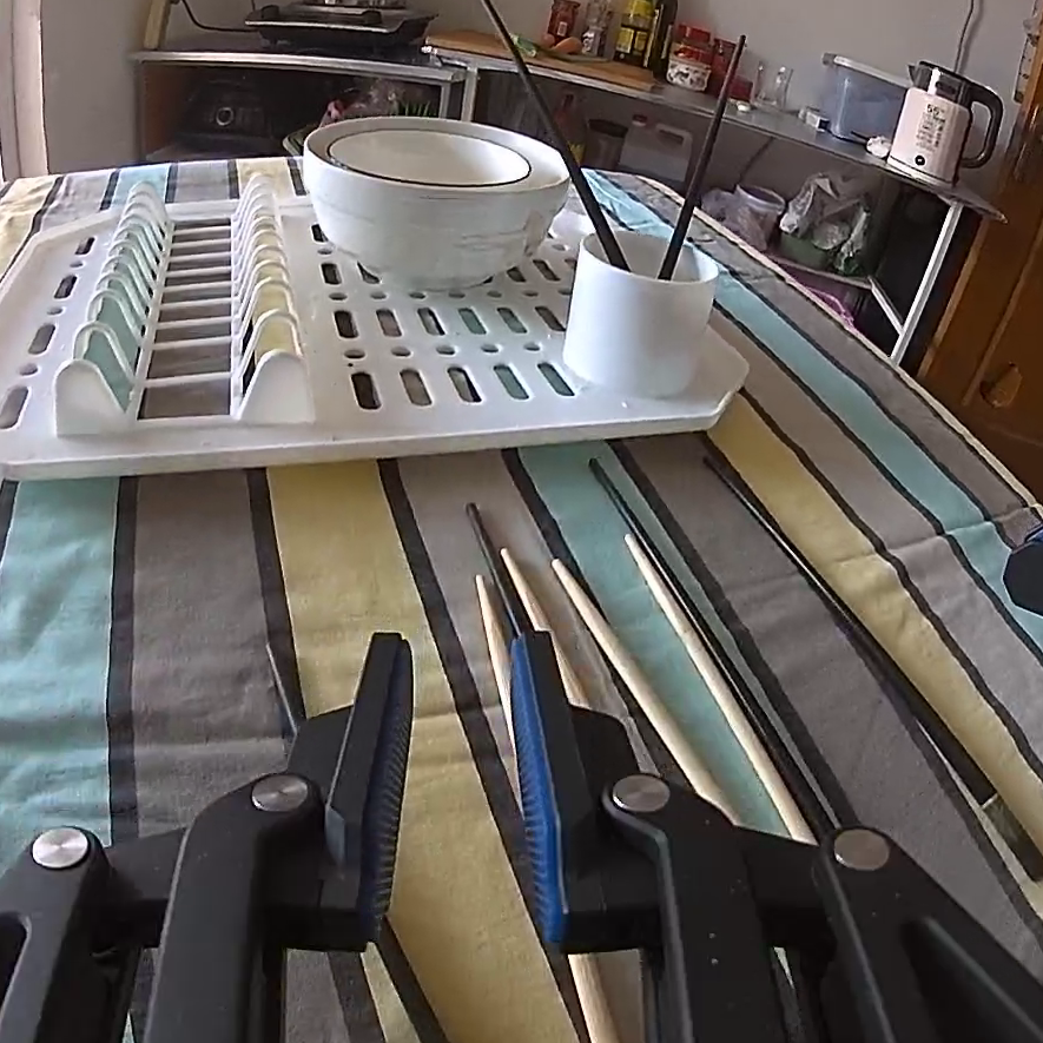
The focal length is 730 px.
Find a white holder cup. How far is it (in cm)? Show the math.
Pixel: (636, 330)
Opposite edges: (571, 303), (708, 328)
Apparent size = √((708 - 571)² + (328 - 303)²) = 139 px
Real size ≈ 6.6 cm
Distance = focal length · real size / apparent size = 730 · 6.6 / 139 = 34.7 cm
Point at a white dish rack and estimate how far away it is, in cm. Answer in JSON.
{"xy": [152, 336], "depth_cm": 33.0}
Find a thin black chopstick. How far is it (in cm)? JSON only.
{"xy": [609, 245], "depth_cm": 33.9}
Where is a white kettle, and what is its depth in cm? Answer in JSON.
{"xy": [937, 112], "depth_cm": 104.4}
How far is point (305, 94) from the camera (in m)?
1.436
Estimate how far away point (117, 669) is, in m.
0.196
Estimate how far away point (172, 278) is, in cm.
38.9
